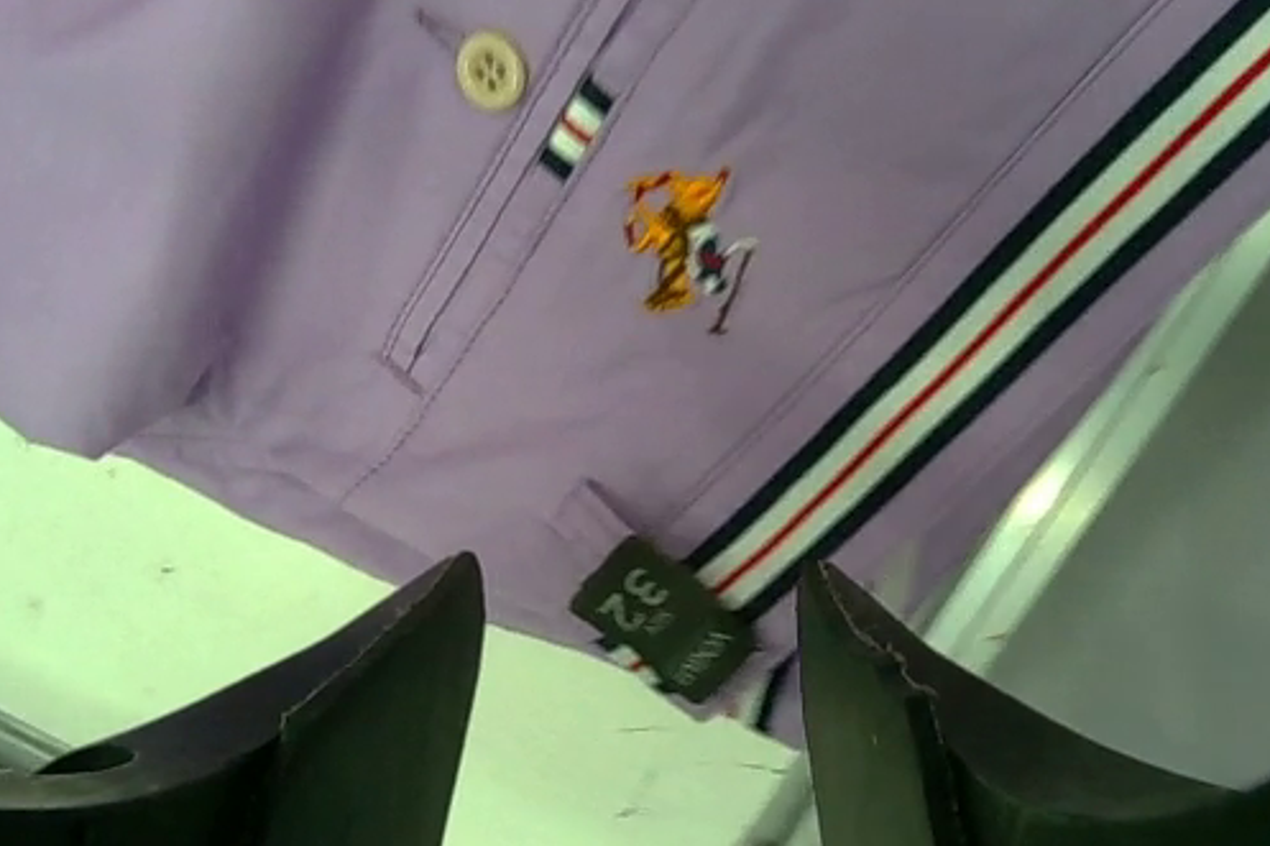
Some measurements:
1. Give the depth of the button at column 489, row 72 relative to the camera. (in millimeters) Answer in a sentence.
In this image, the depth of the button at column 489, row 72 is roughly 204mm.
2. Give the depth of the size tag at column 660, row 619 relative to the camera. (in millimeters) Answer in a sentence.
In this image, the depth of the size tag at column 660, row 619 is roughly 204mm.
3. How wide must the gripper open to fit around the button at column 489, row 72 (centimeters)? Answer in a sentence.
The real-world width of the button at column 489, row 72 is close to 1.6cm.
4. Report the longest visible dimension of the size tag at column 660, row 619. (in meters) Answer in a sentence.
The longest measurement of the size tag at column 660, row 619 is around 0.037m.
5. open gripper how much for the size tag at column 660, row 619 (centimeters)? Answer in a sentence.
To grasp the size tag at column 660, row 619, the gripper must open about 2.0cm.
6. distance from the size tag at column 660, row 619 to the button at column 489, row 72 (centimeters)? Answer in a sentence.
In the real scene, the size tag at column 660, row 619 and the button at column 489, row 72 are separated by 11.7cm, point to point.
